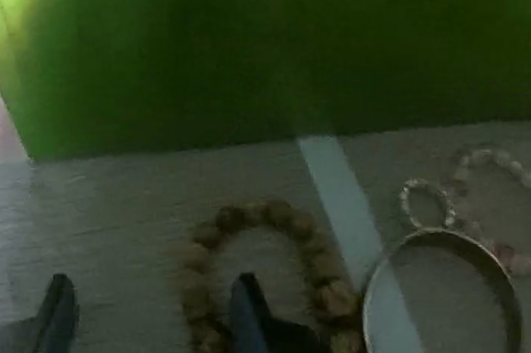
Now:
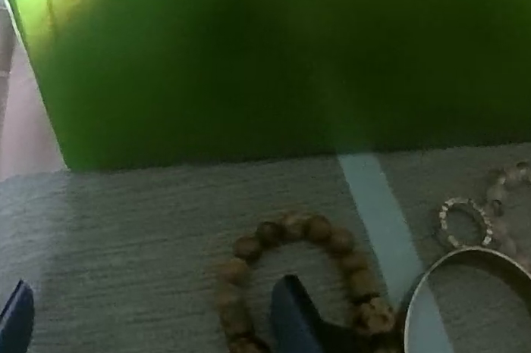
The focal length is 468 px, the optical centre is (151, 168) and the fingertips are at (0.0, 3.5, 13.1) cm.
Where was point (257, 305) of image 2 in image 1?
[218, 289]
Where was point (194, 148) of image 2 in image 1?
[152, 136]
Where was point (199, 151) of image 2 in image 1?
[158, 138]
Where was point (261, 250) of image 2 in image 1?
[220, 235]
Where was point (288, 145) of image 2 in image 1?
[247, 131]
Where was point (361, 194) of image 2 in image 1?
[322, 177]
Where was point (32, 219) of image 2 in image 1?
out of view
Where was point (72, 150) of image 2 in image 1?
[32, 142]
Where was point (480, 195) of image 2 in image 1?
[443, 175]
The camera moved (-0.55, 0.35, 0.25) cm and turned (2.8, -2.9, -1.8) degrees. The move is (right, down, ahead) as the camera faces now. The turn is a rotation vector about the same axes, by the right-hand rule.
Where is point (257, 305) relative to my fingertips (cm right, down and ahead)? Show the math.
Match in image 1: (218, 289)
Lens distortion: too large to triangulate
Depth by eye ≈ 12.6 cm
Right of the camera ≈ 3.0 cm
Down from the camera ≈ 3.9 cm
Offset = (right, down, depth) - fingertips = (3.0, 3.9, 12.6) - (0.0, 3.5, 13.1) = (3.0, 0.4, -0.5) cm
Is that point where the fingertips would close? maybe
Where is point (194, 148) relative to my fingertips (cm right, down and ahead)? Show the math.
Match in image 1: (152, 136)
Lens distortion: small
Without the rotation = (152, 136) rotated by (-2.8, 2.9, 1.8) degrees = (176, 159)
Shift in x = 176 - 194 = -18 px
Pixels from centre = 176 - 151 = 25 px
Depth = (focal length * move right - pixels from centre * move ahead) / shift = (468 * (-0.55) - 25 * 0.25) / (-18) = (-257.4 - 6.25) / (-18) = -263.65 / (-18) = 14.6 cm
Right of the camera = (x - centre x) * depth / focal length = (194 - 151) * 14.6 / 468 = 1.3 cm
Down from the camera = (y - centre y) * depth / focal length = (148 - 168) * 14.6 / 468 = -0.6 cm
Offset = (right, down, depth) - fingertips = (1.3, -0.6, 14.6) - (0.0, 3.5, 13.1) = (1.3, -4.1, 1.5) cm
Is that point where the fingertips would close? no
